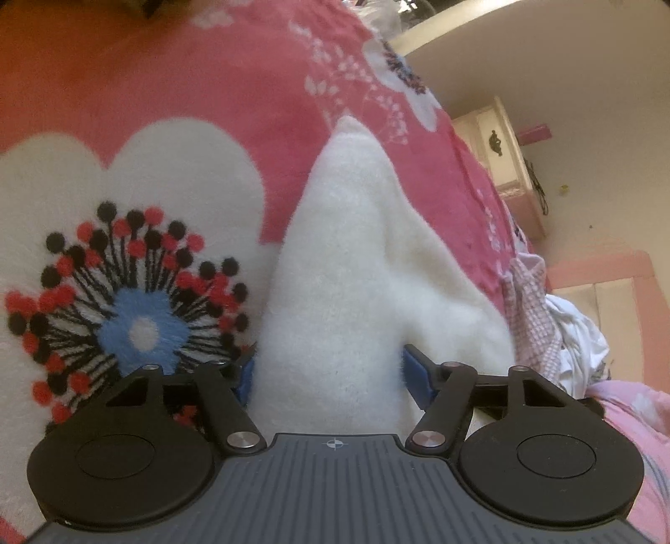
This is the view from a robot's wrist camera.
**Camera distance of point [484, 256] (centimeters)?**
49.4 cm

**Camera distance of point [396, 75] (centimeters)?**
40.3 cm

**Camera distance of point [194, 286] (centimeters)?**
15.0 cm

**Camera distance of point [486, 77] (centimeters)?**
113.8 cm

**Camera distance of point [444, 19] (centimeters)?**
105.0 cm

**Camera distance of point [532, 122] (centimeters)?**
122.2 cm

